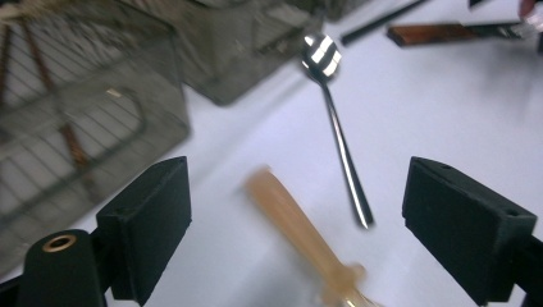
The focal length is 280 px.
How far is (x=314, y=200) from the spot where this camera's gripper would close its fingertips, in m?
0.068

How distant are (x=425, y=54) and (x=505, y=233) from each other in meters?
0.287

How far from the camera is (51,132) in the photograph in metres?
0.115

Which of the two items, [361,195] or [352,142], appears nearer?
[361,195]

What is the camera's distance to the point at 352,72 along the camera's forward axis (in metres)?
0.263

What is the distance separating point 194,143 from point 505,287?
0.175 m

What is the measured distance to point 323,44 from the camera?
0.248 metres

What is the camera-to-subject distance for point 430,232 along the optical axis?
84mm

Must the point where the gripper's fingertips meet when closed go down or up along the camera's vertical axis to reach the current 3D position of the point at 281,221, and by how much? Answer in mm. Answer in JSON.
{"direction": "down", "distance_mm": 30}

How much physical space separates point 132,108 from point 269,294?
4.65 inches

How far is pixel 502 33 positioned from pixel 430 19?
0.080 metres

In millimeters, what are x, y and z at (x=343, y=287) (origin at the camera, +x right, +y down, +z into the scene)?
(35, 65, 135)

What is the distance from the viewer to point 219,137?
0.201m

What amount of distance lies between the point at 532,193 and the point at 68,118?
28.0 centimetres

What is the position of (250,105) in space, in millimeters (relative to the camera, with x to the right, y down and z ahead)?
(-17, -39, 224)

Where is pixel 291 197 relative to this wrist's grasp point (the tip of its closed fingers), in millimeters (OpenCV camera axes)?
(2, 18, 45)

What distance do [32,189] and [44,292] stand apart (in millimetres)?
101

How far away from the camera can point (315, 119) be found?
0.720ft

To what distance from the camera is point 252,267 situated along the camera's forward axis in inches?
5.80

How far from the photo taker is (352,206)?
17.4cm

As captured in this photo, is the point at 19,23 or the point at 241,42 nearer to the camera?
the point at 241,42

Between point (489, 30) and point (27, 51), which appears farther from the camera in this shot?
point (489, 30)

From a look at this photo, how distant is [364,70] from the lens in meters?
0.267

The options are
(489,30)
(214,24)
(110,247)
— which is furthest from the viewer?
(489,30)

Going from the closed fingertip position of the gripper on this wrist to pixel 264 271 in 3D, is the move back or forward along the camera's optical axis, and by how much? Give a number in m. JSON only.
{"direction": "forward", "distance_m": 0.033}

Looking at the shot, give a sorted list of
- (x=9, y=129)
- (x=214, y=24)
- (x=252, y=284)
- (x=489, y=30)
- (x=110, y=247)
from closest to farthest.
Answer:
1. (x=110, y=247)
2. (x=9, y=129)
3. (x=252, y=284)
4. (x=214, y=24)
5. (x=489, y=30)

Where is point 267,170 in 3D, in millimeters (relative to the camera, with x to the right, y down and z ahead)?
(-3, 10, 168)
